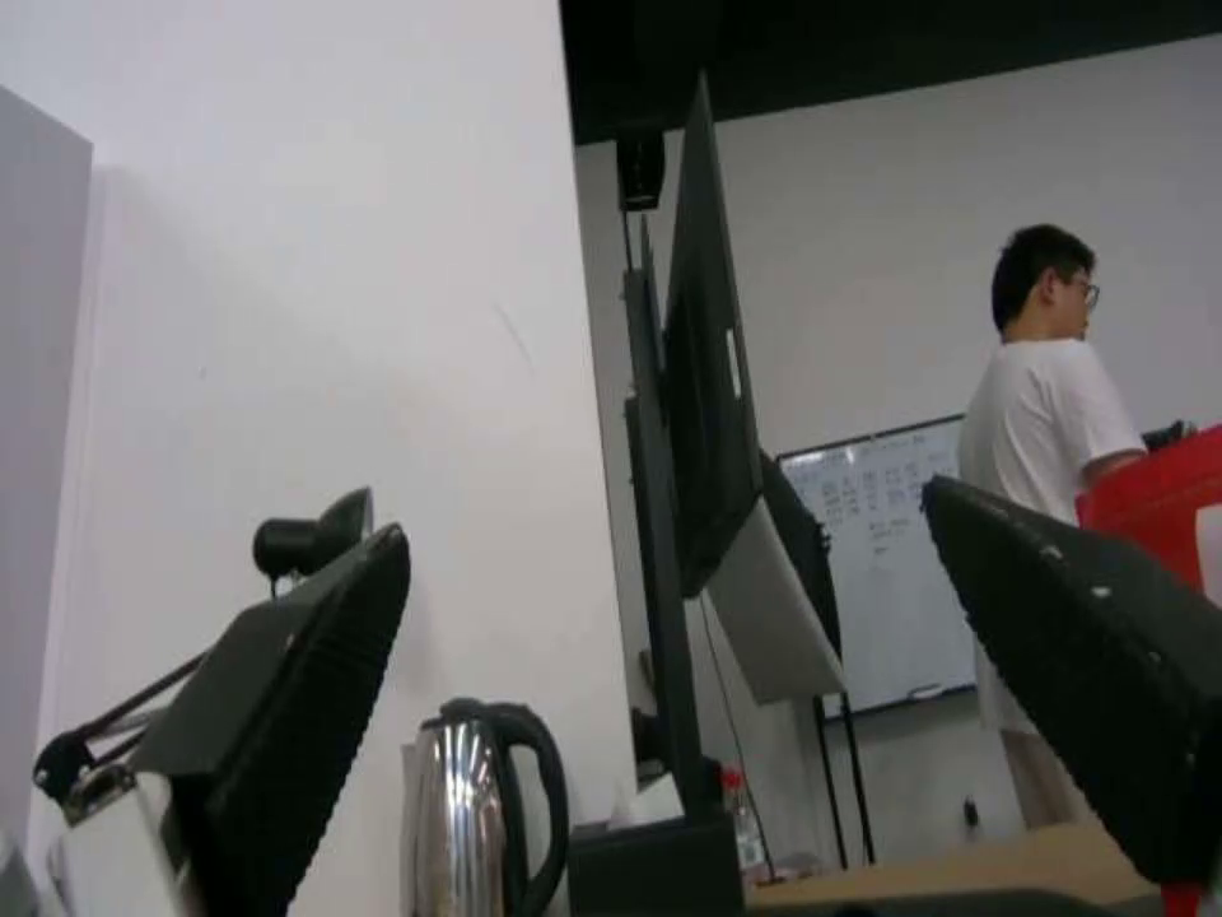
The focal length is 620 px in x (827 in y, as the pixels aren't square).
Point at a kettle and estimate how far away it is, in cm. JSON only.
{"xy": [477, 817], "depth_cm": 79.8}
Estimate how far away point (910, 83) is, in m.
3.31
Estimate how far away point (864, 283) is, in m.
3.16
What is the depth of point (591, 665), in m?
0.96
